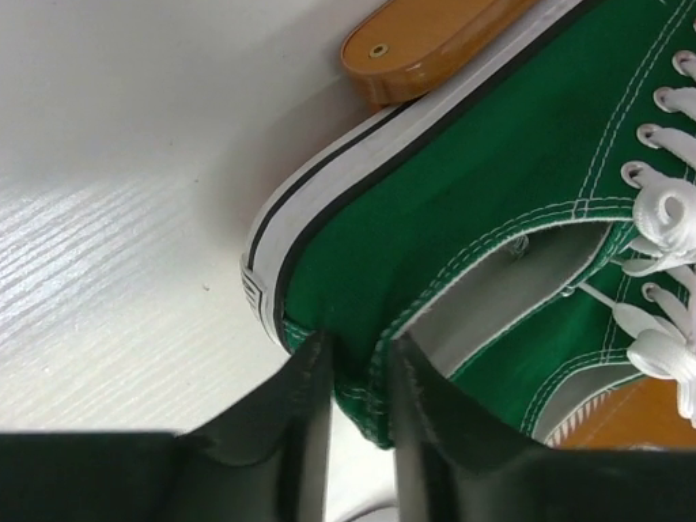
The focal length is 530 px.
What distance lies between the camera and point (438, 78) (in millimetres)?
160

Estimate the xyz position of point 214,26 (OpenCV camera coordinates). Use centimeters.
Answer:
(-3.9, -6.8, 15.6)

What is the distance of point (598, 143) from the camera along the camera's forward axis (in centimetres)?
15.3

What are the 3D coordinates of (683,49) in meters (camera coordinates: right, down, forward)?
(0.106, -0.067, 0.166)

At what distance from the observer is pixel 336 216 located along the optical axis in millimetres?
146

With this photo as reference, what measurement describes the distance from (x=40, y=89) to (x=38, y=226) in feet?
0.129

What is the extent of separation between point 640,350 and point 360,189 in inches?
4.94

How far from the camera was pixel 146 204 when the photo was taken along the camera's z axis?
0.558 feet

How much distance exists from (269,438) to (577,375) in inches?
7.50

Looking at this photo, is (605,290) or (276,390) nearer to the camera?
(276,390)

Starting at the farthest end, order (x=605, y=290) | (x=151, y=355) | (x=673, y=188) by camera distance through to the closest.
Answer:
(x=605, y=290) > (x=151, y=355) > (x=673, y=188)

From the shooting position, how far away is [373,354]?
133mm

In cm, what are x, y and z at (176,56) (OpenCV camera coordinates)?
(-5.0, -5.9, 15.4)

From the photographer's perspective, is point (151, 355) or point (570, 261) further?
point (151, 355)

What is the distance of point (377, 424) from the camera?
0.135 m

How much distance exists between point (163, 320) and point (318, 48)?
0.362ft

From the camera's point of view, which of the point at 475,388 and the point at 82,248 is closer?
the point at 82,248

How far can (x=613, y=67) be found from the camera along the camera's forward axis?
0.530ft

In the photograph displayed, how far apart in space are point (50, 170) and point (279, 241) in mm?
67

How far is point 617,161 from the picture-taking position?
151 mm

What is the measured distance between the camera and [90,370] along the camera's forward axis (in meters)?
0.187

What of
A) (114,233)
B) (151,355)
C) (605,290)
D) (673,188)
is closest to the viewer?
(673,188)

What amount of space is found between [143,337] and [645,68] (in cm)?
19.0
